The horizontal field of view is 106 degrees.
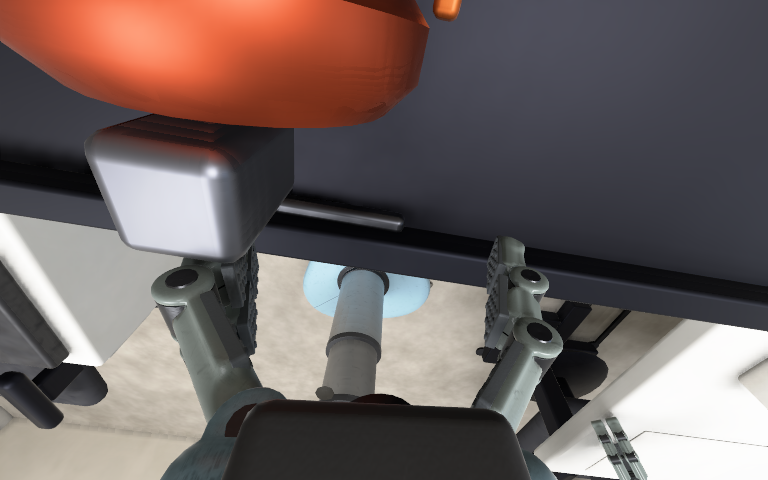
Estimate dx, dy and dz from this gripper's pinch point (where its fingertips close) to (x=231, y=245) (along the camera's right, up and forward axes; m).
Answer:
(-0.038, -0.001, -0.065)

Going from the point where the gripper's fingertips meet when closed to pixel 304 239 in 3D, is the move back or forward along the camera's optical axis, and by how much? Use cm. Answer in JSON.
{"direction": "forward", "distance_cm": 6.6}

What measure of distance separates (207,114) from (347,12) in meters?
0.038

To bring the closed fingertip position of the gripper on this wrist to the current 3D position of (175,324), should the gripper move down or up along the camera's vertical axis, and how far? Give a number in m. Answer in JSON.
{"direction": "down", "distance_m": 0.022}

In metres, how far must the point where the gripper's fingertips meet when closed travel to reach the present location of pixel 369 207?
0.087

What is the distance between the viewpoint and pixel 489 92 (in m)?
0.180

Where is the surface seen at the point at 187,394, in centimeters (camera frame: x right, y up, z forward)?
(-145.9, -114.7, 215.9)

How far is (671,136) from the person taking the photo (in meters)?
0.190

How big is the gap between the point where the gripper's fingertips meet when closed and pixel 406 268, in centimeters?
8.4

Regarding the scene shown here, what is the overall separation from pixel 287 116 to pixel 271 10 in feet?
0.072

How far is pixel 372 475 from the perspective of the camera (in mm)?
28

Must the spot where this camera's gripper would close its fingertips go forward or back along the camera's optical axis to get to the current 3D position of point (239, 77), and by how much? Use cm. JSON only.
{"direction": "back", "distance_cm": 8.8}

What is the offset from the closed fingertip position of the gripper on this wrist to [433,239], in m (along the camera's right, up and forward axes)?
(0.043, 0.001, 0.080)

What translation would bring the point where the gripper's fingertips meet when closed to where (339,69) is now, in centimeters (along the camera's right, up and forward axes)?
(-0.5, 3.9, -8.0)

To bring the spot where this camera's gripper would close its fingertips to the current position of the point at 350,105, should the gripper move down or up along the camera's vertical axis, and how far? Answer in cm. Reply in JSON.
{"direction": "up", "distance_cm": 3.6}

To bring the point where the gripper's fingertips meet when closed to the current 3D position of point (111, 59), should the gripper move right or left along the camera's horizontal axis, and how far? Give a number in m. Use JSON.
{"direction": "left", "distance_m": 0.046}

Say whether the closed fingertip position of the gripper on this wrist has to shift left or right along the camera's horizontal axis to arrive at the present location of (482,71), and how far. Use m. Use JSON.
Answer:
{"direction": "right", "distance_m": 0.064}

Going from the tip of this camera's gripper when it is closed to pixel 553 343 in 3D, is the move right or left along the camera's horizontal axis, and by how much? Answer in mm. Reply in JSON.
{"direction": "right", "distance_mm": 57}

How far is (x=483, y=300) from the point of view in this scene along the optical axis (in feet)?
4.891

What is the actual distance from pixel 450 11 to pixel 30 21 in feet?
0.374
